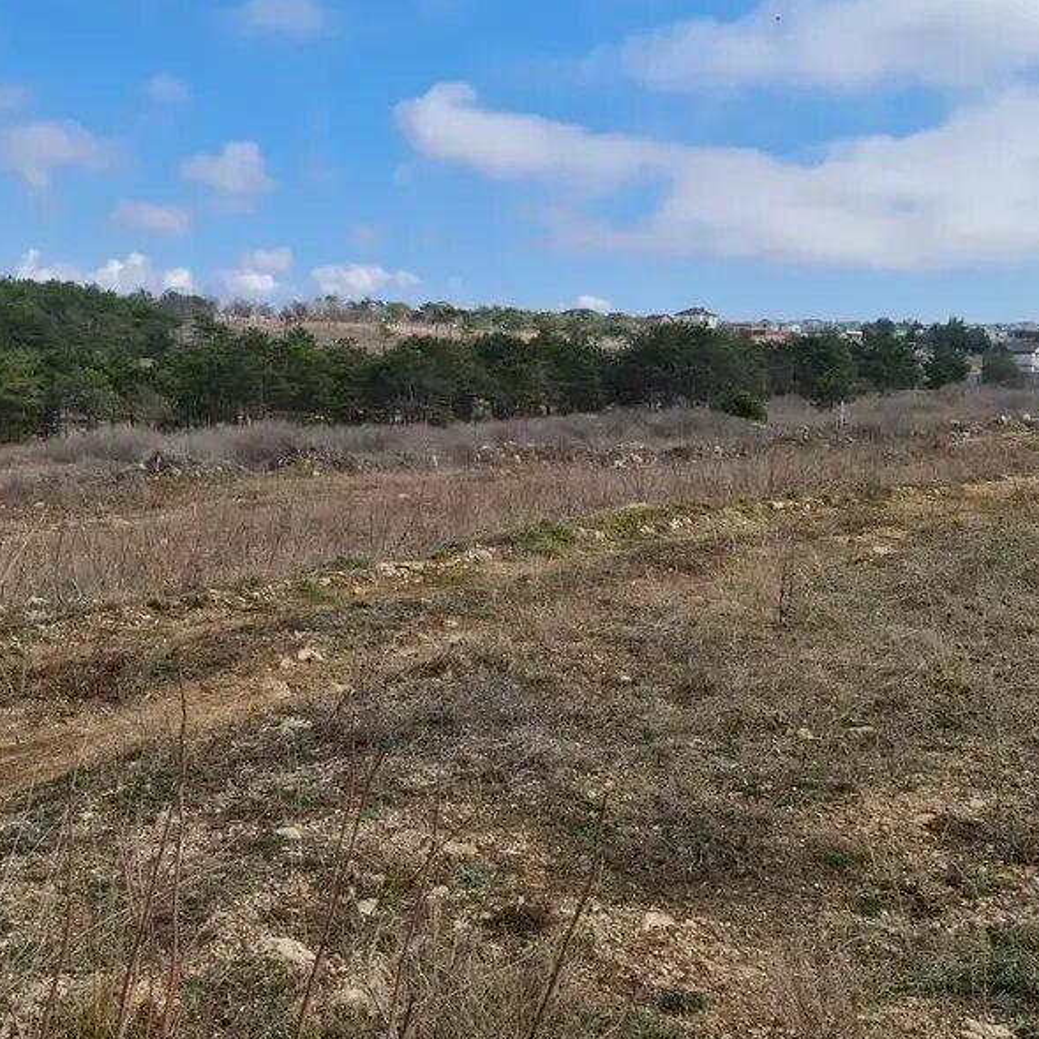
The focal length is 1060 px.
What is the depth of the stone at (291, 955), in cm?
296.3
